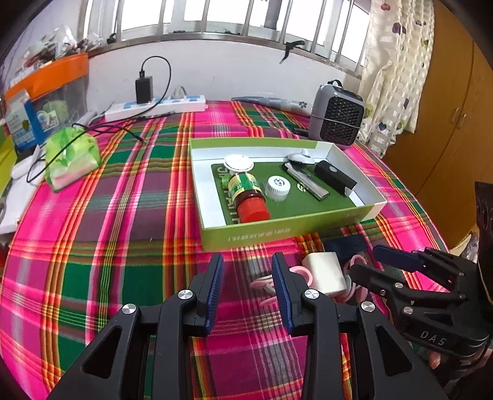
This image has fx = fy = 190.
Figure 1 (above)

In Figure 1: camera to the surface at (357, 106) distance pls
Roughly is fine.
29 cm.
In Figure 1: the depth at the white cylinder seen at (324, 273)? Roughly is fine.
14 cm.
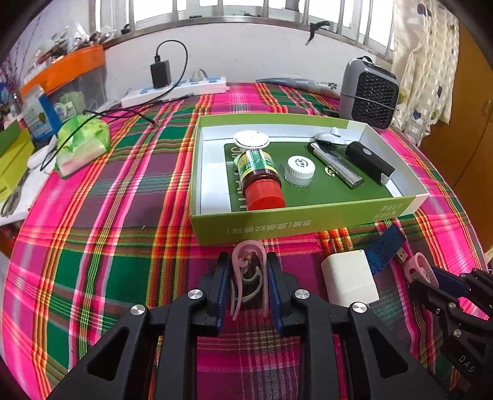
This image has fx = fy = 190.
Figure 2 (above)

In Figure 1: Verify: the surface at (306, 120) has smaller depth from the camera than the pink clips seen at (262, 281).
No.
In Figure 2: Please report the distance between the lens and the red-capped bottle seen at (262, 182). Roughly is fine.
13 cm.
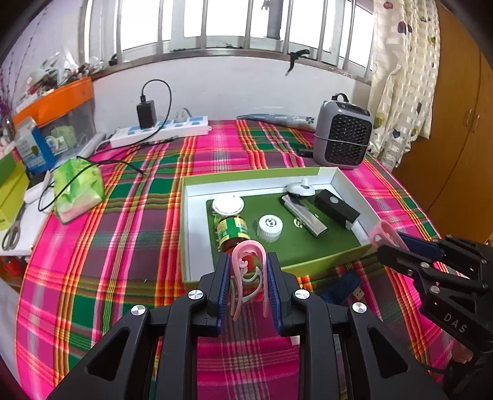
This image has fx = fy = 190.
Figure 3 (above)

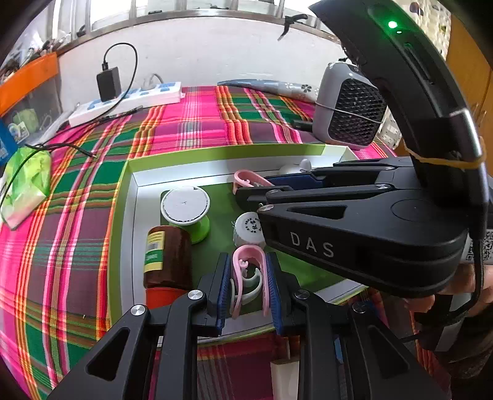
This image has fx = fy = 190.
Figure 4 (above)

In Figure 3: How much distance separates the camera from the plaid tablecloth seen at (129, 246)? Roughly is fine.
19 cm.
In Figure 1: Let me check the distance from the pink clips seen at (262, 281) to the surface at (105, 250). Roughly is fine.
15 cm.
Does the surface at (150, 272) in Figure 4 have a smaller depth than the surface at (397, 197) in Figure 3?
Yes.
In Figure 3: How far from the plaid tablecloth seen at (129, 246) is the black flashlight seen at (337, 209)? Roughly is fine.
26 cm.
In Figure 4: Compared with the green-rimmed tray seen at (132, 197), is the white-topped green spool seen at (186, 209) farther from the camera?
No.
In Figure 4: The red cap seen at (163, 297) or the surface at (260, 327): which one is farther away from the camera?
The surface at (260, 327).
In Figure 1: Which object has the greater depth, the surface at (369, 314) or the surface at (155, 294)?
The surface at (155, 294).
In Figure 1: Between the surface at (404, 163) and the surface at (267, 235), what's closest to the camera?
The surface at (267, 235).
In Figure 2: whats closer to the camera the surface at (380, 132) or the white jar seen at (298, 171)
The white jar seen at (298, 171).
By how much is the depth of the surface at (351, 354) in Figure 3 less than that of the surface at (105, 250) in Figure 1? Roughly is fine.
10 cm.
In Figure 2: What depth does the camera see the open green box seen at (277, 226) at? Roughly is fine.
12 cm.
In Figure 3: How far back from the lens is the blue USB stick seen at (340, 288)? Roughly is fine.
16 cm.
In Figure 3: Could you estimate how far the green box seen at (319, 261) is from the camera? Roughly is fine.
16 cm.
